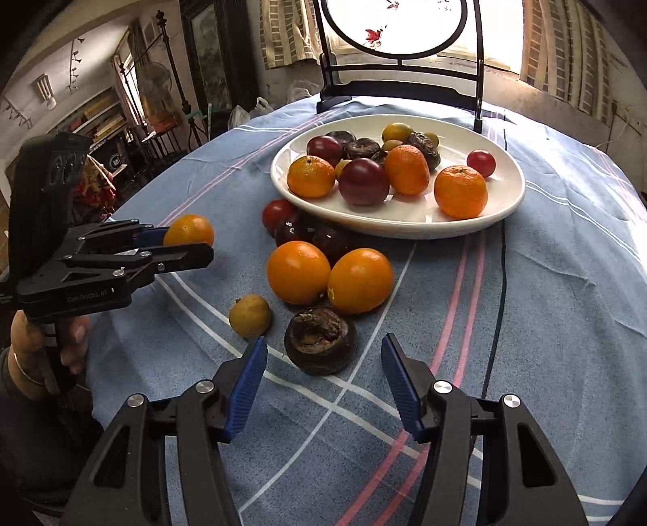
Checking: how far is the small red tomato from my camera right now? About 0.196 m.
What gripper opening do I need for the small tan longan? About 0.026 m.
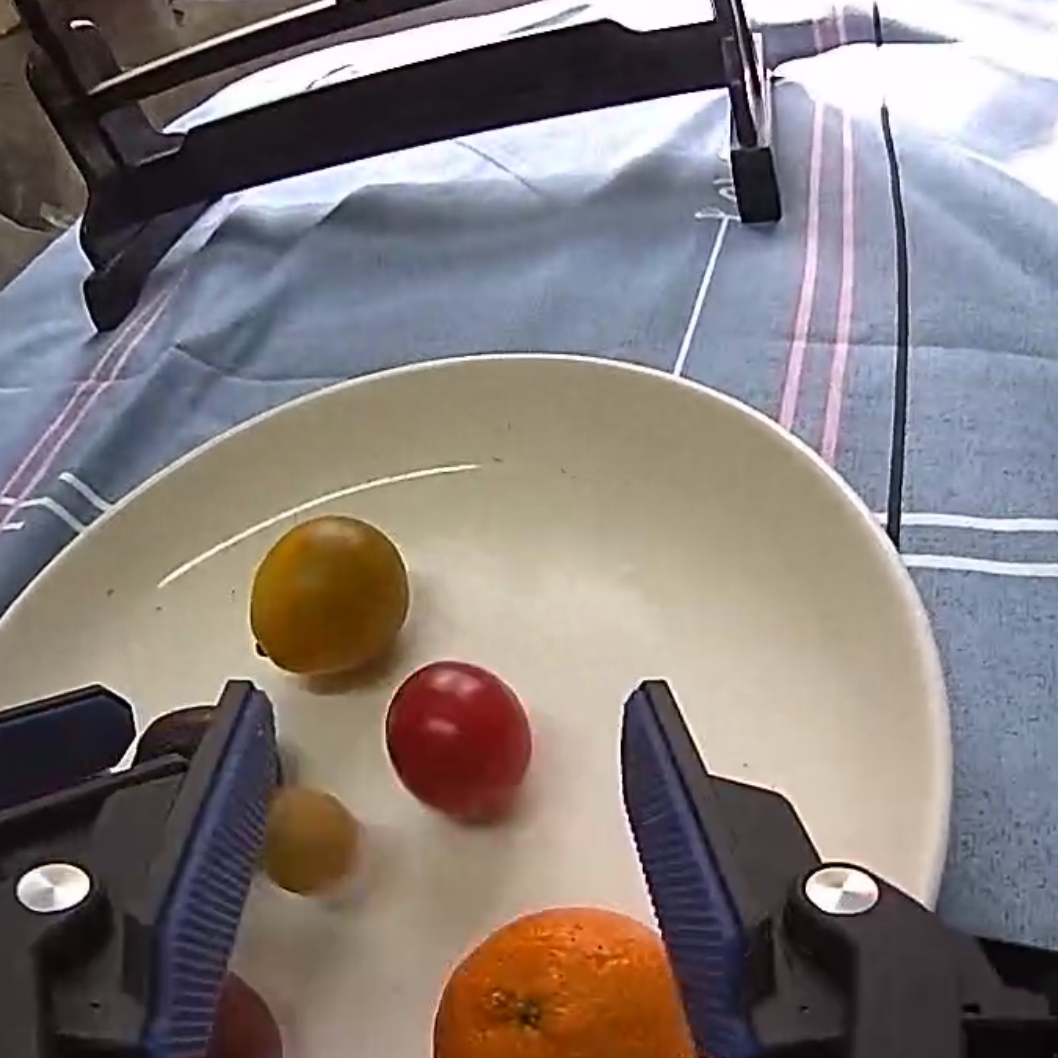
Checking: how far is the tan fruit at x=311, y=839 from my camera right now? About 0.192 m.
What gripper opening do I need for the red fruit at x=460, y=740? About 0.032 m.
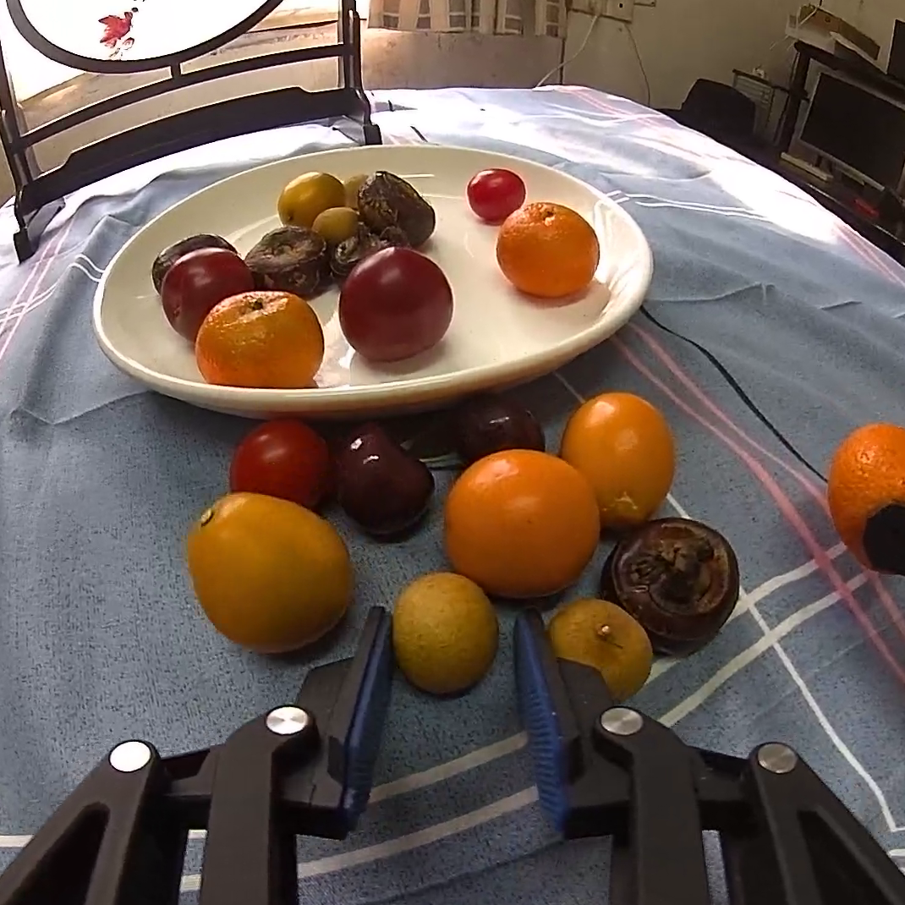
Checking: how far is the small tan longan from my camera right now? About 0.111 m.
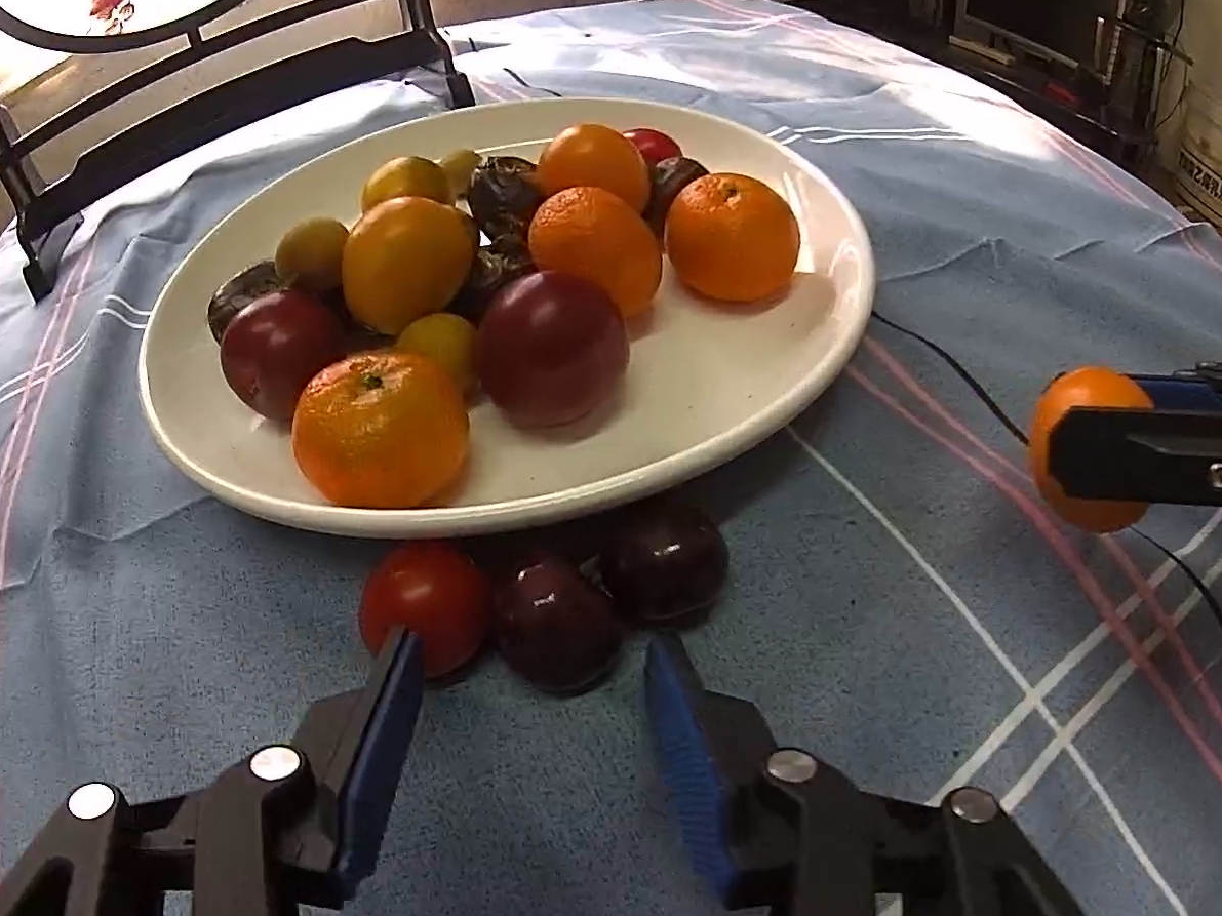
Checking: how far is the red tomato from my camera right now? About 0.126 m.
